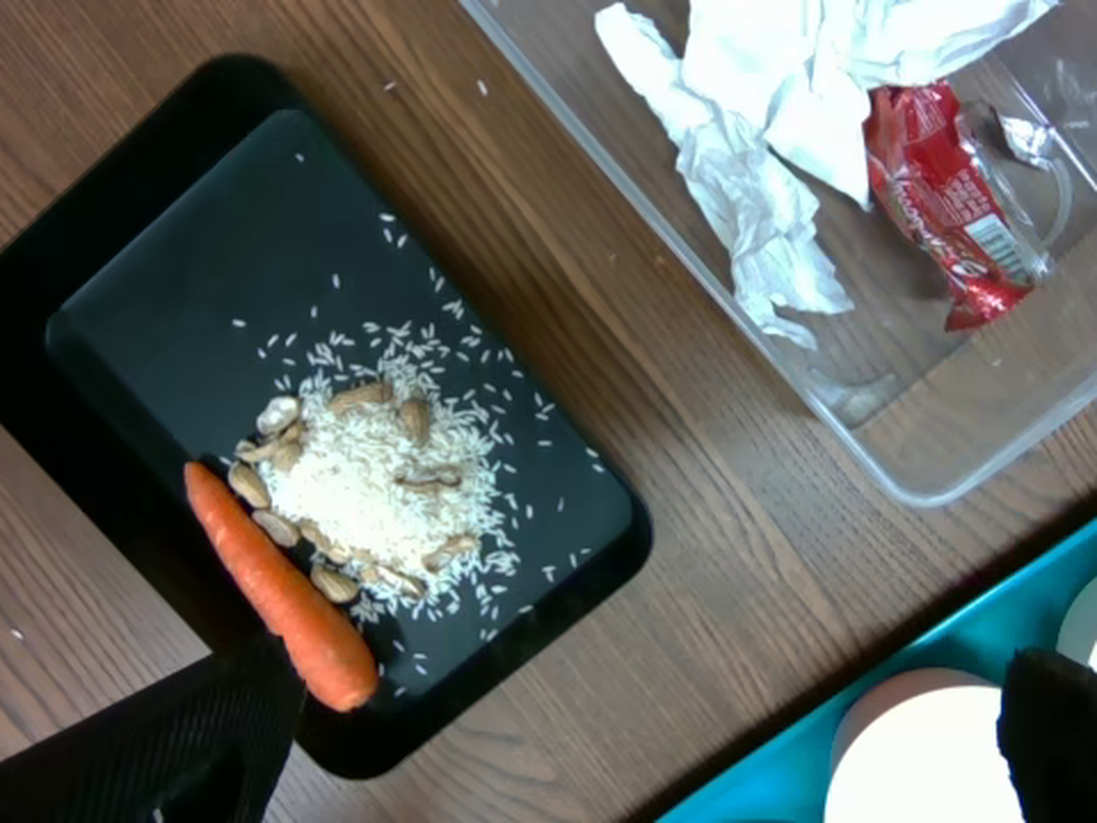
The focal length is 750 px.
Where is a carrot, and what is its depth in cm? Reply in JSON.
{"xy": [325, 648], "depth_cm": 32.6}
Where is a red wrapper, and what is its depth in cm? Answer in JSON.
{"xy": [931, 184], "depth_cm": 31.0}
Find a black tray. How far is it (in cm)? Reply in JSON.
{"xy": [204, 232], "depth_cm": 33.1}
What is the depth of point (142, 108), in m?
0.33
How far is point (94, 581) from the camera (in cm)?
35.3
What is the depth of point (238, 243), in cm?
33.1
